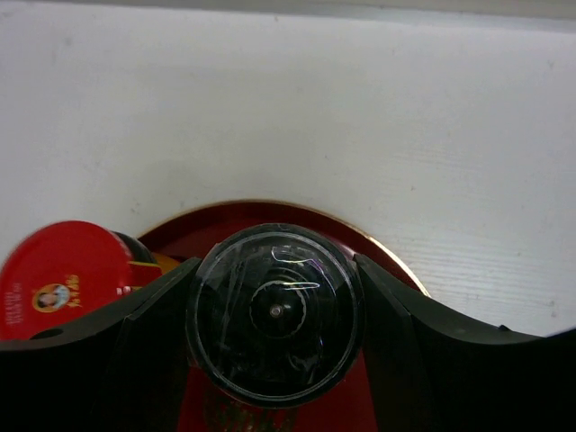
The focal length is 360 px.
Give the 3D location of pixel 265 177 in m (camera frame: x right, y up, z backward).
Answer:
(-0.020, 0.035, -0.303)

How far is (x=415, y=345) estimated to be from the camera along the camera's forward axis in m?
0.075

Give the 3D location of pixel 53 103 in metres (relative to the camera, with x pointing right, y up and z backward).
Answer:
(-0.230, 0.112, -0.340)

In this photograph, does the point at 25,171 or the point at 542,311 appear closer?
the point at 542,311

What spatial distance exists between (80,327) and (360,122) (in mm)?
276

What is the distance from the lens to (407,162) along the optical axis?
0.296 meters

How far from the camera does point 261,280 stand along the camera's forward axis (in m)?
0.119

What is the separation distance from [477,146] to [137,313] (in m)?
0.297

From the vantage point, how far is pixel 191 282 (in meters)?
0.126

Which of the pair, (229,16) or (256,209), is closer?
(256,209)

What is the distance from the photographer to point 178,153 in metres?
0.315

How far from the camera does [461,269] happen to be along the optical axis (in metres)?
0.272

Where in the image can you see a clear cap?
(274,315)

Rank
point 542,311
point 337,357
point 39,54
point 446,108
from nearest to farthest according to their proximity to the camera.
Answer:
point 337,357 < point 542,311 < point 446,108 < point 39,54

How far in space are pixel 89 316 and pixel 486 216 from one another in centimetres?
28.4

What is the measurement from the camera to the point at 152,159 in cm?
31.6

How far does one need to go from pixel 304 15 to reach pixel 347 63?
70 mm

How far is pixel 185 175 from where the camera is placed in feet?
1.016

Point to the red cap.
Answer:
(63,280)
